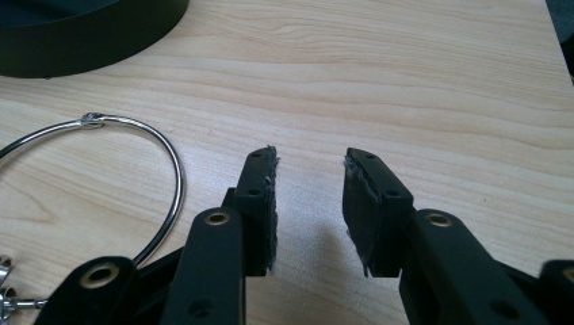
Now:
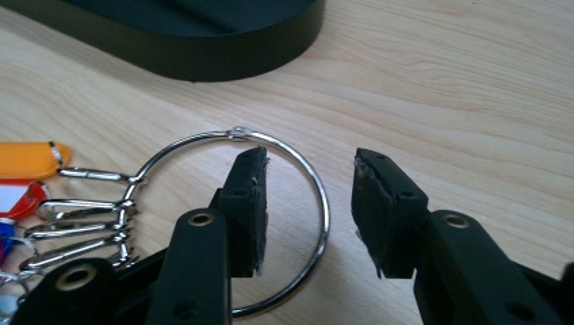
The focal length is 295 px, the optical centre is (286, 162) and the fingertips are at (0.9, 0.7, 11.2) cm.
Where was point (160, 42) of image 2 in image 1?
out of view
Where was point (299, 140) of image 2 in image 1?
[159, 116]
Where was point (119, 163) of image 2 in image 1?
out of view
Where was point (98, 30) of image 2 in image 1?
out of view
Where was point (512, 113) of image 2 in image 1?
[370, 58]
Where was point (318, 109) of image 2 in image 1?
[180, 84]
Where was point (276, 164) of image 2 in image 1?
[133, 144]
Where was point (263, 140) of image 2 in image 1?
[120, 122]
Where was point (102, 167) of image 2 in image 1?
out of view
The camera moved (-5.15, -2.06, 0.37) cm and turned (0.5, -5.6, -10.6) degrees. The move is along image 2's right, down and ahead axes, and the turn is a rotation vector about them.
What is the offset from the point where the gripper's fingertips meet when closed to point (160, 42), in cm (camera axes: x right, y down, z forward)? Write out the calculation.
Match in image 1: out of view, so can't triangulate
Depth ≈ 15.0 cm
Right of the camera = (x - centre x) * depth / focal length = (160 - 286) * 15.0 / 295 = -6.4 cm
Down from the camera = (y - centre y) * depth / focal length = (42 - 162) * 15.0 / 295 = -6.1 cm
Offset = (right, down, depth) - fingertips = (-6.4, -6.1, 15.0) - (0.9, 0.7, 11.2) = (-7.3, -6.8, 3.8) cm
Between the fingers? no
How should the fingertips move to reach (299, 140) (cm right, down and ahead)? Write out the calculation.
Match in image 1: (159, 116)
Lens distortion: small
Corrected for the turn = (159, 116) rotated by (-0.5, 5.6, 10.6) degrees = (202, 101)
Disparity in x = 202 - 299 = -97 px
Pixels from centre = 202 - 286 = -84 px
Depth = (focal length * move right - pixels from centre * move ahead) / disparity = (295 * (-5.15) - (-84) * 0.37) / (-97) = (-1519.25 - (-31.08)) / (-97) = -1488.17 / (-97) = 15.3 cm
Right of the camera = (x - centre x) * depth / focal length = (299 - 286) * 15.3 / 295 = 0.7 cm
Down from the camera = (y - centre y) * depth / focal length = (140 - 162) * 15.3 / 295 = -1.1 cm
Offset = (right, down, depth) - fingertips = (0.7, -1.1, 15.3) - (0.9, 0.7, 11.2) = (-0.2, -1.8, 4.1) cm
Between the fingers? no
